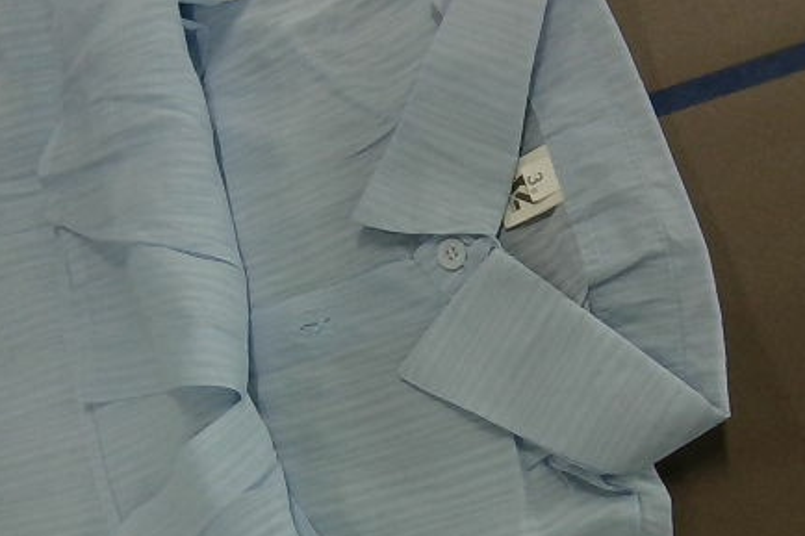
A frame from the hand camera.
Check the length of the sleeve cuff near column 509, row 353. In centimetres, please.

approx. 10.0 centimetres

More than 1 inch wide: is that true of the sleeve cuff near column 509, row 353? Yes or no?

yes

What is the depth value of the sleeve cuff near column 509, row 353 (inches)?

approx. 12.7 inches

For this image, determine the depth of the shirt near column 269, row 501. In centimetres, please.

approx. 35.4 centimetres

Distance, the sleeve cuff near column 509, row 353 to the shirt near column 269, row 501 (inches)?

approx. 4.6 inches

